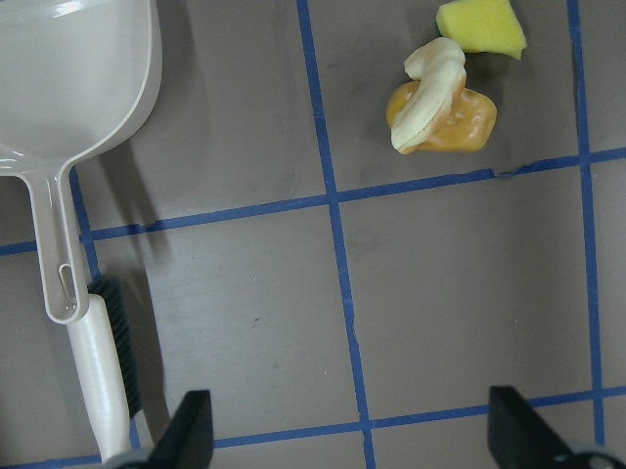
Q1. Which side of the image, right or left, is nearer to the pale melon-like slice located at (431,83)? Answer in JSON.
A1. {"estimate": "right"}

Q2. If the gripper slid straight sideways into the yellow spongy block located at (480,27), which side of the yellow spongy block located at (480,27), as the camera sees it, would take the hit, right or left? Answer in JSON.
A2. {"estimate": "left"}

Q3. After turning this image 90 degrees to the right, is the orange-brown ball located at (456,122) in the top or bottom half? Answer in JSON.
A3. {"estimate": "bottom"}

Q4. Which direction, left or right, do you sweep the yellow spongy block located at (480,27) to get it closer to the gripper, as the camera sees it? Answer in JSON.
A4. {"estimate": "left"}

